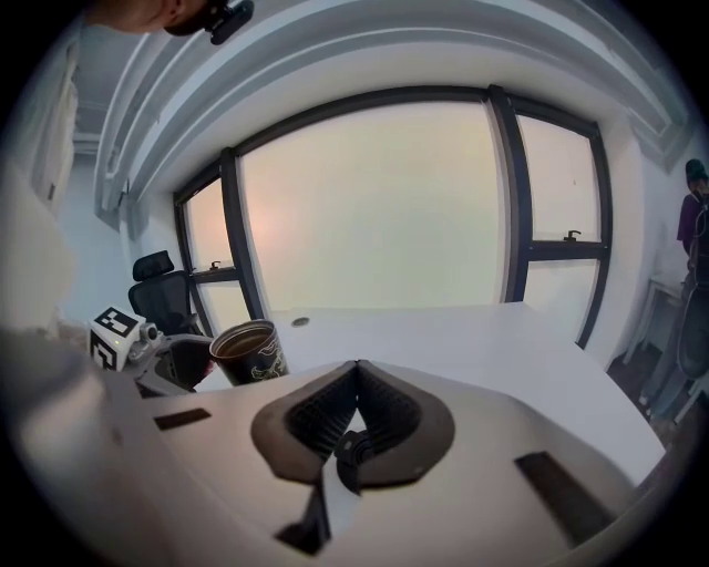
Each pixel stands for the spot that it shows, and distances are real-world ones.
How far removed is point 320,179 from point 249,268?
0.755 metres

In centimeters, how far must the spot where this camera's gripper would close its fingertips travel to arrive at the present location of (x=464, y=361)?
34.9

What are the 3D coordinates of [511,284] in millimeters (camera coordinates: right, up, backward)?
(868, -23, -731)

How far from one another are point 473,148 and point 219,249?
1842 millimetres

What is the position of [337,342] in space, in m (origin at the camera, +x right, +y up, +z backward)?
(-0.047, -0.169, -0.432)

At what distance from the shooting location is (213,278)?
1167mm

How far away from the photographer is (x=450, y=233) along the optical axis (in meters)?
0.781

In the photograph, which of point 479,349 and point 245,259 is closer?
point 479,349

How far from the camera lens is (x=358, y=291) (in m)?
0.970

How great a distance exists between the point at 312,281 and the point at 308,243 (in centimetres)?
23.9

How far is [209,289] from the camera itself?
126.4 centimetres

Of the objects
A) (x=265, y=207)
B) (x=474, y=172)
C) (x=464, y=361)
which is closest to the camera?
(x=464, y=361)

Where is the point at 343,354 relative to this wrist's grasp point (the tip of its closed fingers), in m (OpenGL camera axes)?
(-0.020, -0.128, -0.276)

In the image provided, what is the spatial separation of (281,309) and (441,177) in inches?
50.46

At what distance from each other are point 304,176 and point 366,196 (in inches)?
15.71

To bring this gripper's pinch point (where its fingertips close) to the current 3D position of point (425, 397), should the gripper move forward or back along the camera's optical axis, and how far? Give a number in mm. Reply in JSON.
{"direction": "back", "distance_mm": 44}

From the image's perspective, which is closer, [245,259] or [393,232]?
[393,232]

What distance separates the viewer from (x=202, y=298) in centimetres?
131.3

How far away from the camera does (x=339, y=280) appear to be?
38.56 inches

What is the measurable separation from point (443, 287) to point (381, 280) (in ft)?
1.138

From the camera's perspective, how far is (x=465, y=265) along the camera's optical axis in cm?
80.0

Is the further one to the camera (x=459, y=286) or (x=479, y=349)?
(x=459, y=286)

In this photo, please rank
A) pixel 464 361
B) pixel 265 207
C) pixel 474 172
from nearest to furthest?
pixel 464 361
pixel 474 172
pixel 265 207

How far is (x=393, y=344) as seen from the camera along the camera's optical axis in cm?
40.5

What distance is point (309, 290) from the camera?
1042 millimetres

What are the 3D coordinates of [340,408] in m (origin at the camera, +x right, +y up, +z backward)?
(-0.008, -0.075, -0.084)

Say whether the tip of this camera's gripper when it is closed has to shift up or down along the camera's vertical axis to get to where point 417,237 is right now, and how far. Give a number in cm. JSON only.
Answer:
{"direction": "up", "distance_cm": 27.3}
